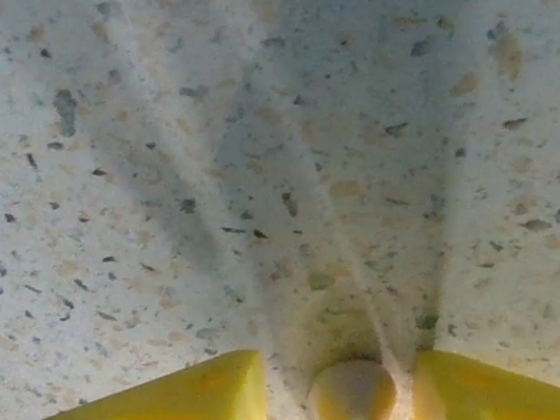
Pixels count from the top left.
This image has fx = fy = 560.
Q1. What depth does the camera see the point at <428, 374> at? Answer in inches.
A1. 3.2 in.

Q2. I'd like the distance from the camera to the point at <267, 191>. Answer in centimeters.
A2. I'd estimate 8.0 cm.

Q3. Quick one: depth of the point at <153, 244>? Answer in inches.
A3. About 3.6 in from the camera.

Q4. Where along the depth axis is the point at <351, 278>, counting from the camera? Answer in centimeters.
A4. 8.5 cm or so.

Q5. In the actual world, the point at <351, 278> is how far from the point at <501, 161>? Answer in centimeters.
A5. The distance is about 2.9 cm.

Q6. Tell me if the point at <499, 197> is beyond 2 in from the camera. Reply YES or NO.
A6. YES

